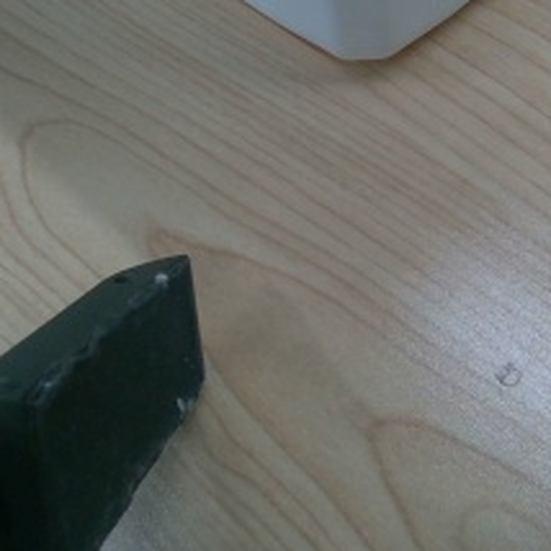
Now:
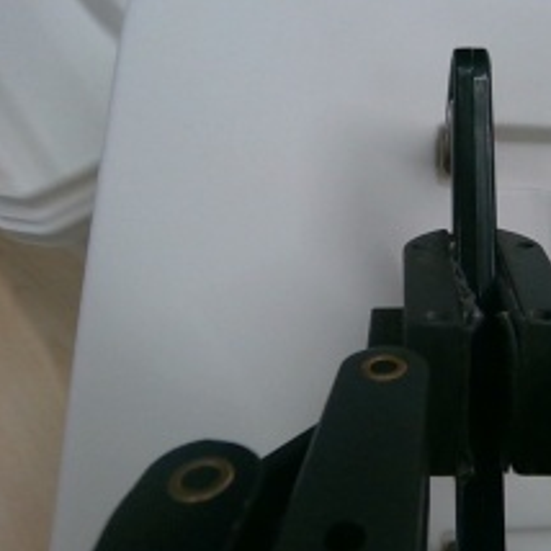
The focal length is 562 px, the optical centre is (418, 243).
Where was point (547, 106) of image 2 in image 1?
out of view
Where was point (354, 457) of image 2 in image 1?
on the gripper
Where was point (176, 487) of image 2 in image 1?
on the gripper
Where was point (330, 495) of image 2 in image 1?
on the gripper
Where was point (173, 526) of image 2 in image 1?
on the gripper
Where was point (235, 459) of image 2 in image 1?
on the gripper
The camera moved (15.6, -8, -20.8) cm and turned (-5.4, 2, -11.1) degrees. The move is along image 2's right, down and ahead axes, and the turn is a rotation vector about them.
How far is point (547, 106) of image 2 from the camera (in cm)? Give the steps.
In image 1: out of view, so can't triangulate
Depth ≈ 18.1 cm
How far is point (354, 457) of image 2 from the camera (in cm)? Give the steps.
In image 1: it moves with the camera, so can't triangulate
Depth ≈ 5.5 cm
